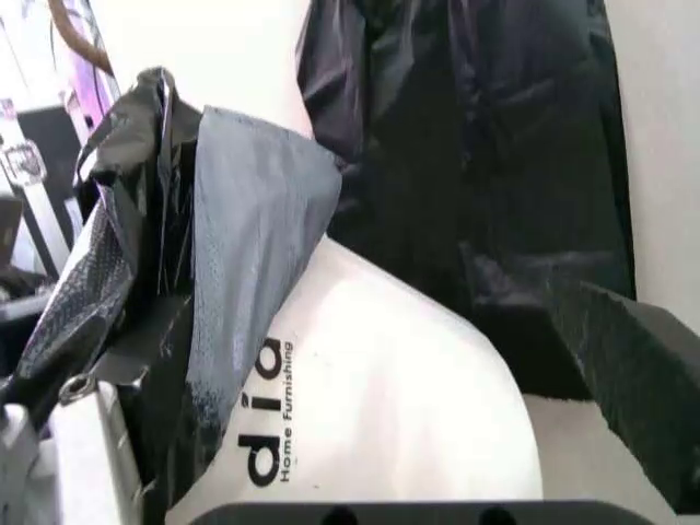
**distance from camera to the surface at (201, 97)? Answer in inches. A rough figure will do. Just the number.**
22

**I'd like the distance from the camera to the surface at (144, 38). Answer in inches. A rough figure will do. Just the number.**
24

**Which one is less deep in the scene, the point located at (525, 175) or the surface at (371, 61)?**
point located at (525, 175)

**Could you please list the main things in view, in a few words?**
Black plastic bags, a white item with printed lettering, gripper parts

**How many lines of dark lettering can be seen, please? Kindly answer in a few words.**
Two lines

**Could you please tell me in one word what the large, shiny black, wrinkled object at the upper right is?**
Bag

